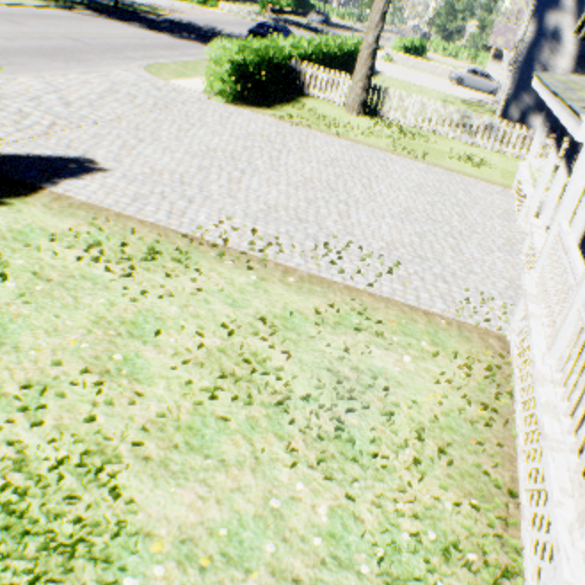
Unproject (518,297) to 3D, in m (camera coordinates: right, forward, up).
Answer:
(4.21, 10.05, -0.09)

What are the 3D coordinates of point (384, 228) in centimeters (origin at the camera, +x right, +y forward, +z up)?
(201, 1187, 138)

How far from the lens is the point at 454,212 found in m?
13.9

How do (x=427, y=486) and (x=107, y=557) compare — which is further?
(x=427, y=486)

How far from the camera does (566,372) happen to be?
5.46m

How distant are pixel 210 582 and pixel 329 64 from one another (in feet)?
91.0

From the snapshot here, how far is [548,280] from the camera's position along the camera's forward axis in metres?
7.45

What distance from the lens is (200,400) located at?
6.16m

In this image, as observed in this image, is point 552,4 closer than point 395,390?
No

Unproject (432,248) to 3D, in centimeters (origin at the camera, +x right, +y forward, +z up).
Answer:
(294, 1143, 94)

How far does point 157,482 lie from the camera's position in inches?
206

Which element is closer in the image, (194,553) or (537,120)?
(194,553)

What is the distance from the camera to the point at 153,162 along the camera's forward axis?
1259 cm

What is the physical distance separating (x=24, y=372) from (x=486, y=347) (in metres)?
5.84

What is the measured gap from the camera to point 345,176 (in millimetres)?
14630

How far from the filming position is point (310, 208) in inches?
473

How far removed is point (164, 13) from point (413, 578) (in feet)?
133

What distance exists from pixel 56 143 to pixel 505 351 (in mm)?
9832

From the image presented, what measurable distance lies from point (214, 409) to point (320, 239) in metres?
5.23

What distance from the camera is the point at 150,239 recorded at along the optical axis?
9.38m

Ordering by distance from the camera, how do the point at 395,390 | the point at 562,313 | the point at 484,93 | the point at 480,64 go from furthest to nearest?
the point at 480,64, the point at 484,93, the point at 395,390, the point at 562,313

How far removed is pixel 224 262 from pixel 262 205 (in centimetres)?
284

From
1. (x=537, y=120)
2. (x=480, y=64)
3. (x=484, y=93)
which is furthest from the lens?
(x=480, y=64)
